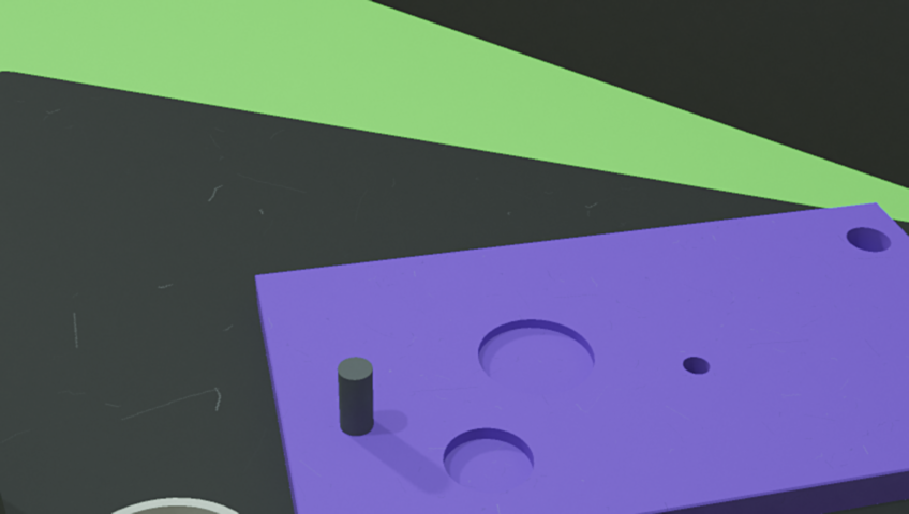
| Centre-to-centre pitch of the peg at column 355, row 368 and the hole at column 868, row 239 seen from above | 19 cm |
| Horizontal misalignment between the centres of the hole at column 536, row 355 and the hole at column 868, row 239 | 13 cm |
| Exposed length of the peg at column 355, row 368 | 2 cm |
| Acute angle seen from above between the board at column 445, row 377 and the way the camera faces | 76 degrees |
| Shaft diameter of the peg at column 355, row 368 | 1 cm |
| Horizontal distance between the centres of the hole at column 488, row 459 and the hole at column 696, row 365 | 7 cm |
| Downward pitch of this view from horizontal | 35 degrees |
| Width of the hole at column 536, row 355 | 3 cm |
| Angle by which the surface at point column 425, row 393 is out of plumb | 90 degrees |
